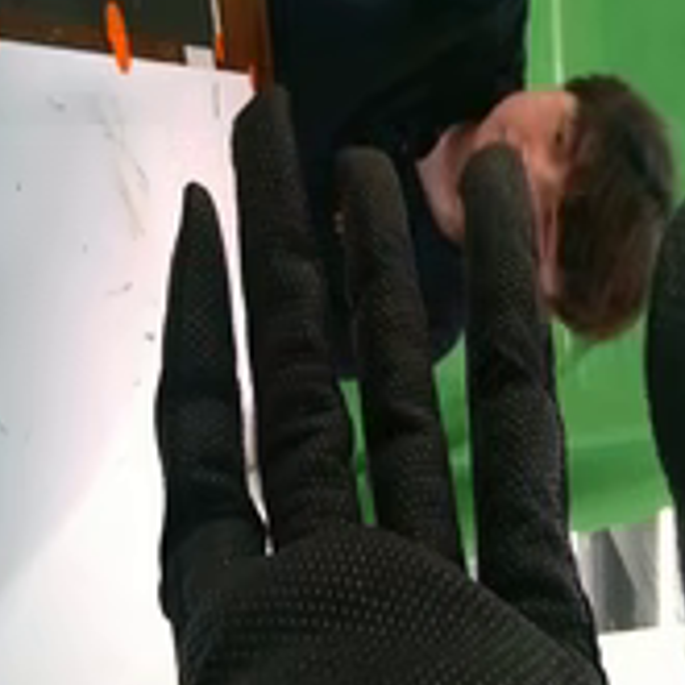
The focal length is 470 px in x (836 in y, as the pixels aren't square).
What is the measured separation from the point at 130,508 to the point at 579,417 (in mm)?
1447

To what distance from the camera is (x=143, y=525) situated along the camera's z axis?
246 mm

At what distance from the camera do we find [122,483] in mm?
233

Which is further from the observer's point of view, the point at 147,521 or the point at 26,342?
the point at 147,521

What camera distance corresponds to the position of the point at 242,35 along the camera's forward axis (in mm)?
415

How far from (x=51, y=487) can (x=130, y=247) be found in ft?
0.269

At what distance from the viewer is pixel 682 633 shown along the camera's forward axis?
267.4 centimetres

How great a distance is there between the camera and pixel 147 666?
0.243 metres

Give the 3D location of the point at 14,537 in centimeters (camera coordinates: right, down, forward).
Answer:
(-11.9, 4.0, 17.7)

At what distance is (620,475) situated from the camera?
4.656 feet

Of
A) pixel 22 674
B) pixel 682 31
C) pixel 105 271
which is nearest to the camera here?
pixel 22 674

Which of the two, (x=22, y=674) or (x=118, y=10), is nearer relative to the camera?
(x=22, y=674)

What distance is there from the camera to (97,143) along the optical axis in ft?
0.748

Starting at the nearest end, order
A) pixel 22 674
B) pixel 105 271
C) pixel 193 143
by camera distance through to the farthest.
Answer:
1. pixel 22 674
2. pixel 105 271
3. pixel 193 143

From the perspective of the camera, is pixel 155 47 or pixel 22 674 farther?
pixel 155 47

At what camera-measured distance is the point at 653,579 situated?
2.913 meters

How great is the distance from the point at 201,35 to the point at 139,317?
0.472 feet

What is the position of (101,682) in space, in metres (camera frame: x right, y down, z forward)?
(-0.106, 0.084, 0.214)

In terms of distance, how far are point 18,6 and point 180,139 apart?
115 mm

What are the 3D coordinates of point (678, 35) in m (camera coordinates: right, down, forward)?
(1.004, -0.516, 1.318)

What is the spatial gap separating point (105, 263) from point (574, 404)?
4.766 feet

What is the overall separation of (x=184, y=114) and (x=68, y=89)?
100 millimetres

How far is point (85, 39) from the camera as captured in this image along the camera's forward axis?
0.224 meters
